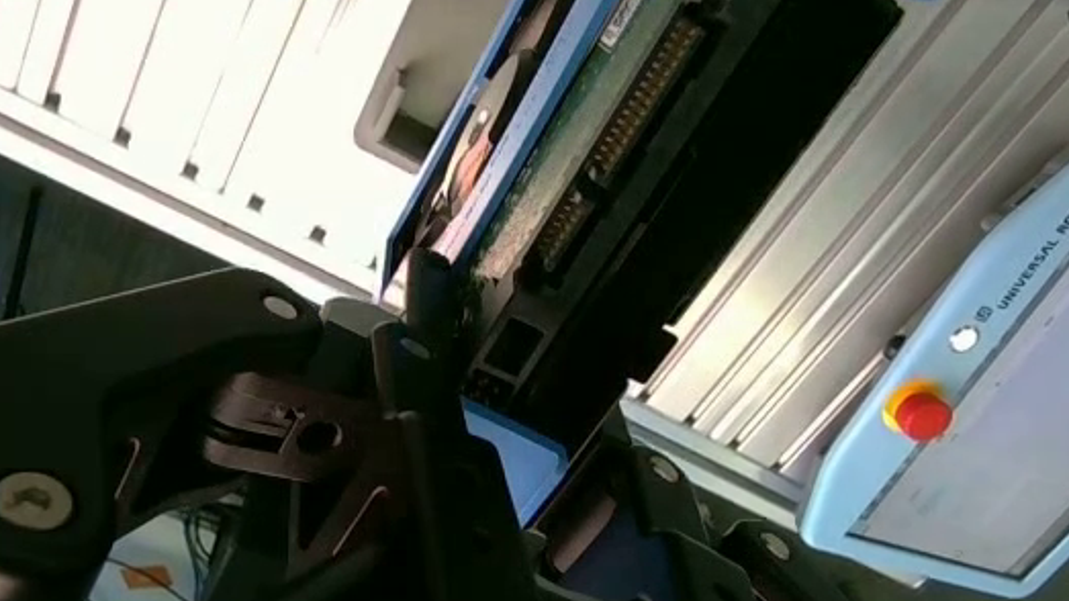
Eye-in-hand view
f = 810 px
The red button — how wide is it in reality?
A: 0.028 m
B: 0.106 m
C: 0.014 m
D: 0.054 m
Answer: A
